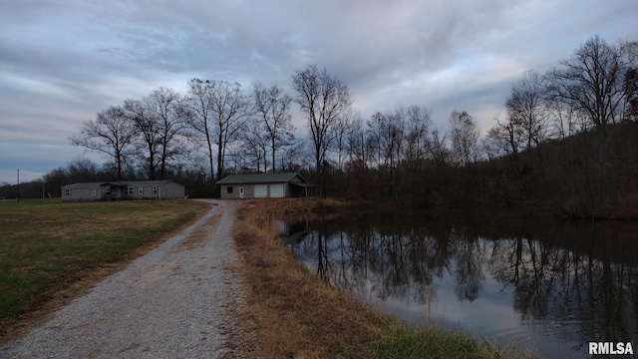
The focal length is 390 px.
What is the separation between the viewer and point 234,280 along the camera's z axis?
9.38m

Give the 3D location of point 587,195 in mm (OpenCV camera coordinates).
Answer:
(20897, 1279, 30547)

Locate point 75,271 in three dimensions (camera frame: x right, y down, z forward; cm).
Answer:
(-618, 234, 995)

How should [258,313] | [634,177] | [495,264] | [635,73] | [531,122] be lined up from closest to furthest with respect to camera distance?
[258,313] < [495,264] < [634,177] < [635,73] < [531,122]

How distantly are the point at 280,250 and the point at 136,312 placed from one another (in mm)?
8393

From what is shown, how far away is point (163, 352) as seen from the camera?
5.12 m

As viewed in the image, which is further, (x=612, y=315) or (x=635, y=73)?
(x=635, y=73)

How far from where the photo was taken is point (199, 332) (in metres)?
5.85

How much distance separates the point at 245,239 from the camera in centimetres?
1636

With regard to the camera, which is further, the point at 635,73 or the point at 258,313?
the point at 635,73

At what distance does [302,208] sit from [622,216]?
93.6 feet

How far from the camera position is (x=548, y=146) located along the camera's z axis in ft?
131

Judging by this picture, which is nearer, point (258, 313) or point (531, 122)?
point (258, 313)

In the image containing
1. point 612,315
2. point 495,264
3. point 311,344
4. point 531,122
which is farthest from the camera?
point 531,122

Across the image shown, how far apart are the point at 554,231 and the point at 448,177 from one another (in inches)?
1085

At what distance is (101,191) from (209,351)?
5734 cm

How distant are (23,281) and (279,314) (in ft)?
19.5

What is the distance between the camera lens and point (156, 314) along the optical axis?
6.75m

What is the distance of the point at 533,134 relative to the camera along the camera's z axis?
47750 mm

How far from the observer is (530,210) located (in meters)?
39.9

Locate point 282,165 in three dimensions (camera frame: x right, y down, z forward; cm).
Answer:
(-620, -246, 6694)

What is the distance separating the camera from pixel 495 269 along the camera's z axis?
14.9m

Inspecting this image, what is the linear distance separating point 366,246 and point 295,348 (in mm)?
16315
